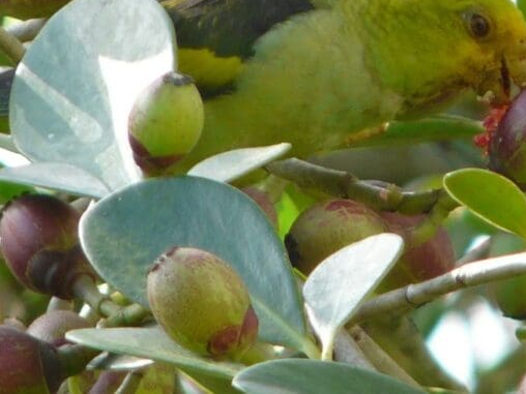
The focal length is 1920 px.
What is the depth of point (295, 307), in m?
0.382
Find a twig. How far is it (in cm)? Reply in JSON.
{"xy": [481, 278], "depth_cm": 39.9}
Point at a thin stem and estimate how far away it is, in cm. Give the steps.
Pixel: (358, 187)
Endpoints: (265, 167), (451, 208)
Span in pixels = sqrt((451 - 265)**2 + (208 - 167)**2) = 190 px
Actual span ~ 5.2 cm
Distance = focal length * actual span / span in pixels = 1920 * 5.2 / 190 = 52.5 cm
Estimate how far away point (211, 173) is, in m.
0.404
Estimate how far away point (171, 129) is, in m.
0.391
